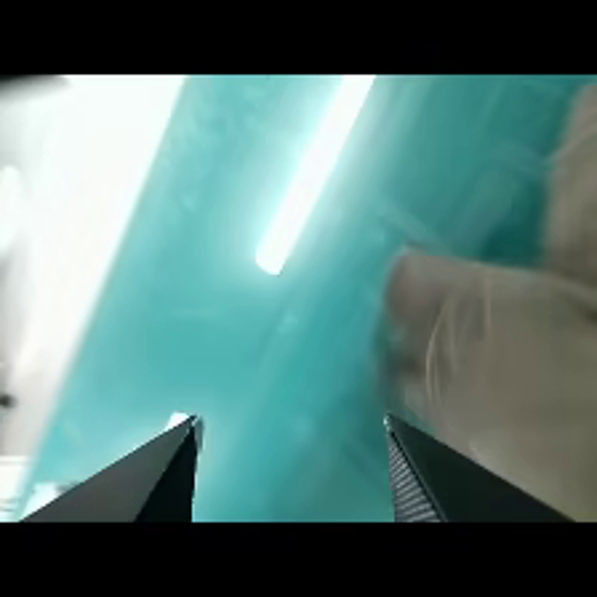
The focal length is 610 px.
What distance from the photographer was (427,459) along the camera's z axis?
6.13 inches

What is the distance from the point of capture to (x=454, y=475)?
14.5cm

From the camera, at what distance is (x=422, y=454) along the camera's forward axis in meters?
0.16

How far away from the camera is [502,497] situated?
133 millimetres

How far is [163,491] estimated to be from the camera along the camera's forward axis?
15.9 centimetres

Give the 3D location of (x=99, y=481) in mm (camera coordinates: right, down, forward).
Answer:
(-39, 36, 149)

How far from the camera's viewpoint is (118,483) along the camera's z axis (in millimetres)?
146

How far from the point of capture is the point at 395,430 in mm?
180

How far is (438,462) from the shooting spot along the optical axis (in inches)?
6.04

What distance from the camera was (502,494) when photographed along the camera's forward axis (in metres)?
0.14
